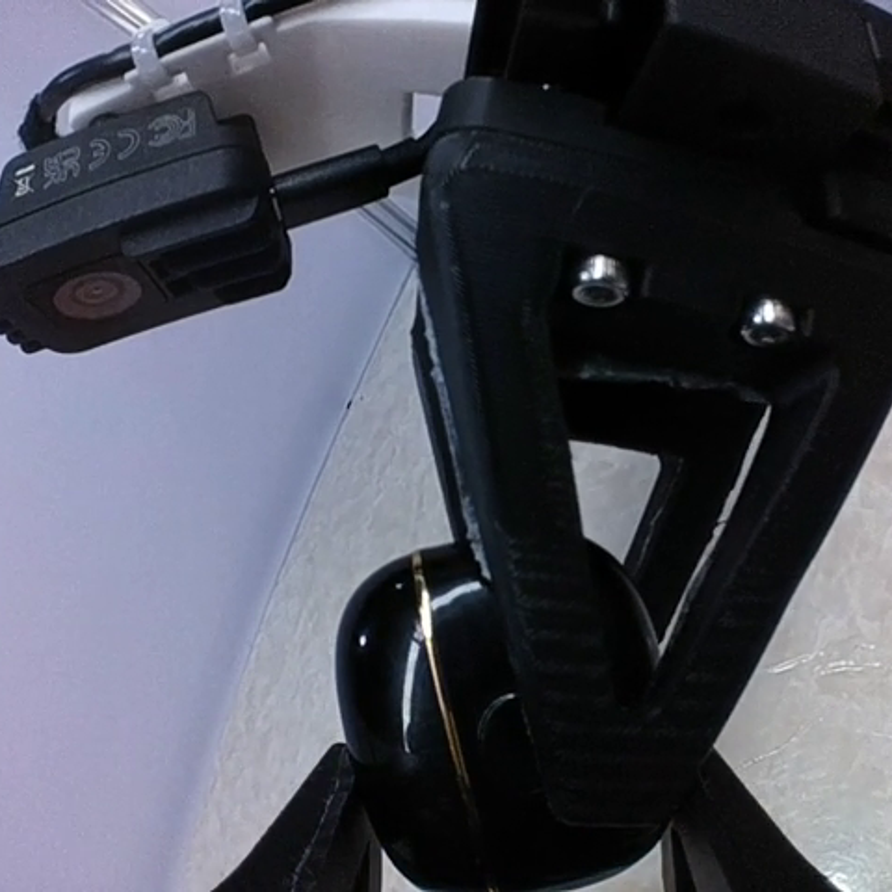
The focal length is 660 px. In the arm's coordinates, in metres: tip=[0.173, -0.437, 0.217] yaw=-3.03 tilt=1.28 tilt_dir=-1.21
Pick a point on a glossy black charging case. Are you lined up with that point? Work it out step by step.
Glossy black charging case: at (400, 692)
Going straight down, the gripper lands at: (517, 772)
Error right in the picture ≈ 0.006 m, ignoring height (the point only appears left of the landing spot because of the viewpoint)
Error up in the picture ≈ 0.004 m
Picture right, in the arm's axes = (cos(yaw), sin(yaw)) = (cos(-3.03), sin(-3.03)) = (-0.994, -0.111)
Picture up, in the arm's axes = (-sin(yaw), cos(yaw)) = (0.111, -0.994)
Move = error right · picture right + error up · picture up = 0.006 · (-0.994, -0.111) + 0.004 · (0.111, -0.994) = (-0.006, -0.005) m
Target = tip + move = (0.173, -0.437) + (-0.006, -0.005) = (0.167, -0.442) m
Distance to move = √((-0.006)² + (-0.005)²) = 0.008 m
Lined up (within 0.02 m)? 0.008 < 0.02, so yes
